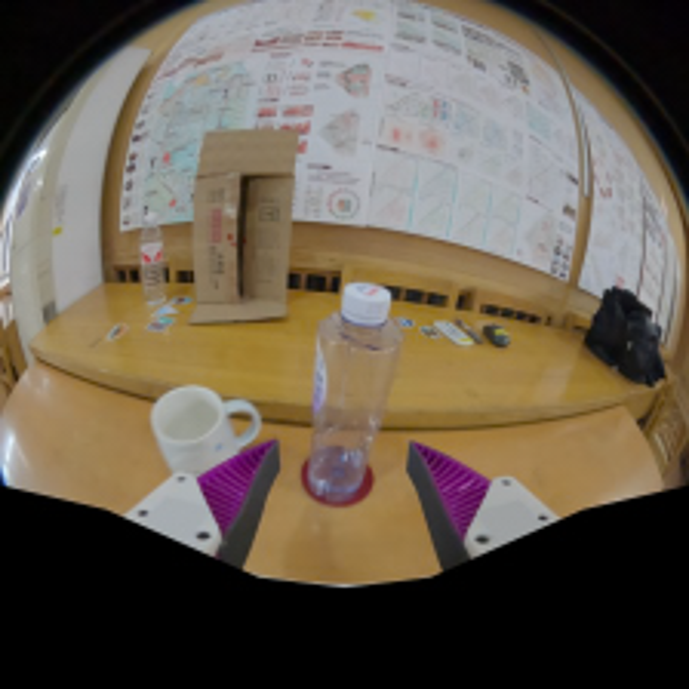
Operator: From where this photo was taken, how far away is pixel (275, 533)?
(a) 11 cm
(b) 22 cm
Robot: b
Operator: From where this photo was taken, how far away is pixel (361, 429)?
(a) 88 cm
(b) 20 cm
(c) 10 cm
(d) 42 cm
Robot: b
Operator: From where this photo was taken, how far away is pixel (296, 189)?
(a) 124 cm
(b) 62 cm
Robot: b
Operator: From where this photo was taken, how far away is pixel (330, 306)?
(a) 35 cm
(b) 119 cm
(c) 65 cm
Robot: c
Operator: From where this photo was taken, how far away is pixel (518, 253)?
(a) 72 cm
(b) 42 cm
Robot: a
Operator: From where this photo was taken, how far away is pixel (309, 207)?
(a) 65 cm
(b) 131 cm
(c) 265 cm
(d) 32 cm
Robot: a
